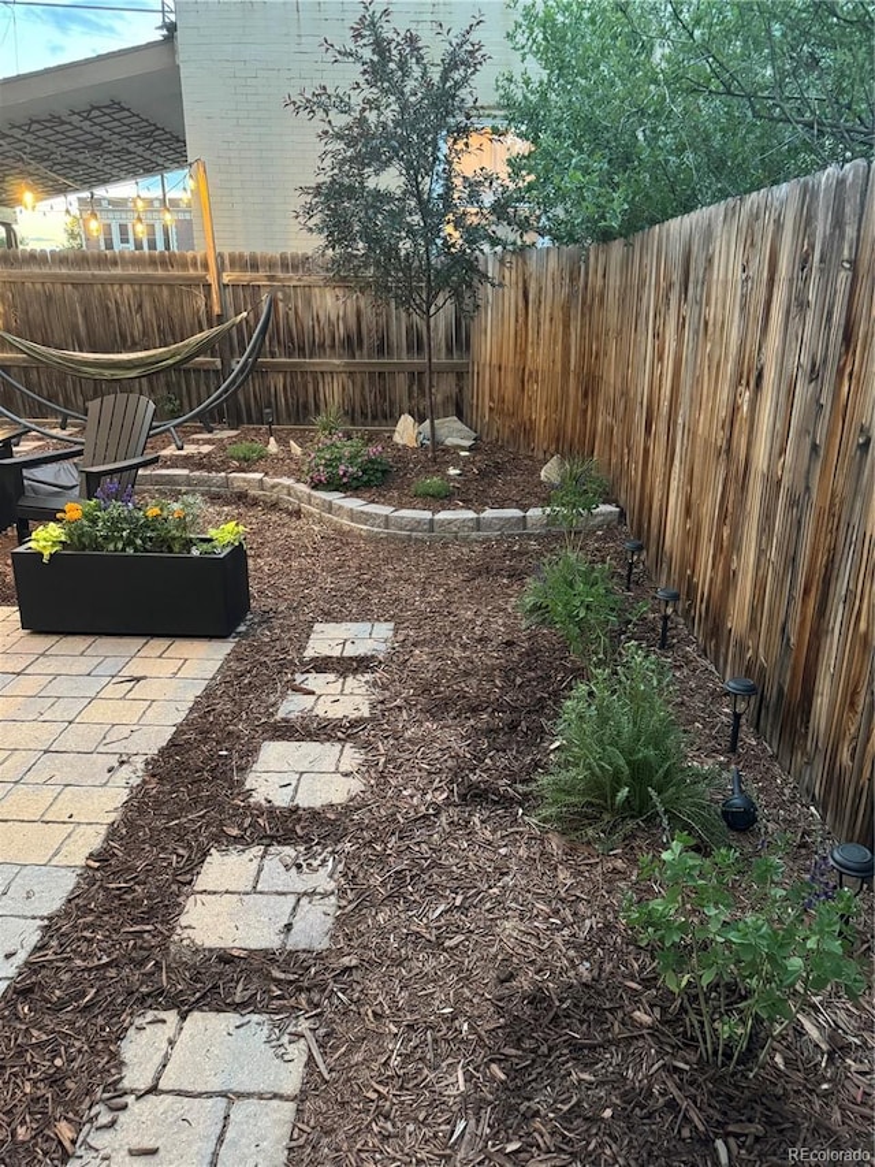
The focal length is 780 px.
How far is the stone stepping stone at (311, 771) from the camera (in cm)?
252.1
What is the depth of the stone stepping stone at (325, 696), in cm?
302.0
